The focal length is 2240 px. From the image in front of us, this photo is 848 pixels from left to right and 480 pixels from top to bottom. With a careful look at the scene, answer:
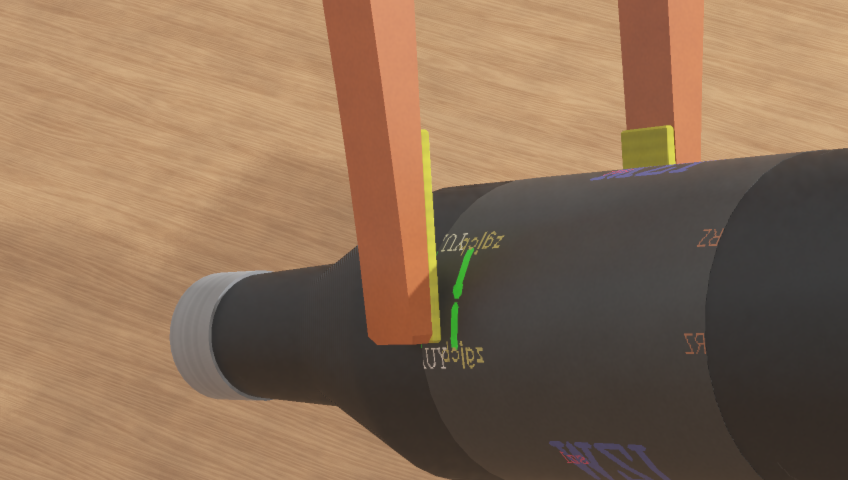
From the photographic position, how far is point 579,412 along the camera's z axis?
38.7 cm

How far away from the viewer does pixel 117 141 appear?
186.3 cm

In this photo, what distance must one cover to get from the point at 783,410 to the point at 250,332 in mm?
171

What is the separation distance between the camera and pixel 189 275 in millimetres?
1720

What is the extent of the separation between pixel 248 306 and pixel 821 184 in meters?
0.177

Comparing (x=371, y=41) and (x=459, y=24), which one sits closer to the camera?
(x=371, y=41)

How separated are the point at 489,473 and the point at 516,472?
1.0cm

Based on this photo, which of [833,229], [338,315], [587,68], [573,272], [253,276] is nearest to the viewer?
[833,229]

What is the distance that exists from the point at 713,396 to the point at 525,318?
4.6 centimetres

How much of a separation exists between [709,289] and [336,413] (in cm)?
124.3

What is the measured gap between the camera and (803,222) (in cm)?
34.8

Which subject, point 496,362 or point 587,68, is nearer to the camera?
point 496,362

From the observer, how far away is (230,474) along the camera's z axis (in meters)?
1.545

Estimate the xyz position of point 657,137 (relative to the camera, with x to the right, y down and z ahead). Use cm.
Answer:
(4.7, -2.1, 45.1)

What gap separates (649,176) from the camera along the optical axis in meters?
0.393

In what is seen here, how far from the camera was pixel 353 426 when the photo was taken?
157.9 centimetres

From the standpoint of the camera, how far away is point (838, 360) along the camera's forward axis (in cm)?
33.6

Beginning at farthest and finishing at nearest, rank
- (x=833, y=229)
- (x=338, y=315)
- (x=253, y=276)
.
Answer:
(x=253, y=276) → (x=338, y=315) → (x=833, y=229)

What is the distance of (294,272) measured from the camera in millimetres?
493

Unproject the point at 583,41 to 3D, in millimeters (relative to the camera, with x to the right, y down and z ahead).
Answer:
(140, -174, 1959)

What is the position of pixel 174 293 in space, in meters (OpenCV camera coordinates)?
(-0.190, 0.041, 1.703)

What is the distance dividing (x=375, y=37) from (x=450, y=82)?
1.514 metres

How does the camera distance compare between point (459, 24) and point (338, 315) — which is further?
point (459, 24)
